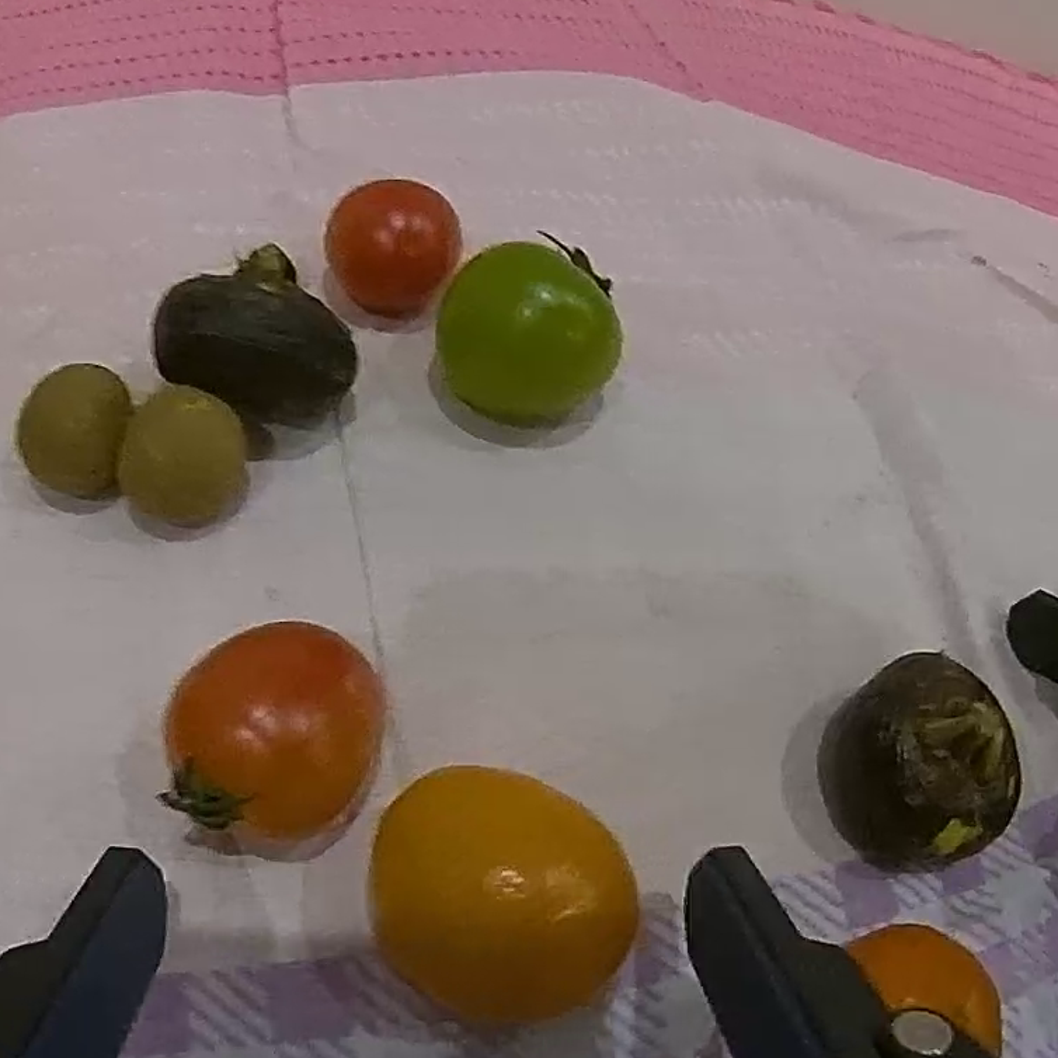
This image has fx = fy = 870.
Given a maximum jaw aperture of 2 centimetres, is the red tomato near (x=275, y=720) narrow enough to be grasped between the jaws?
No
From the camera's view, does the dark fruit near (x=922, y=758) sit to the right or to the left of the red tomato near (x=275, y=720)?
right
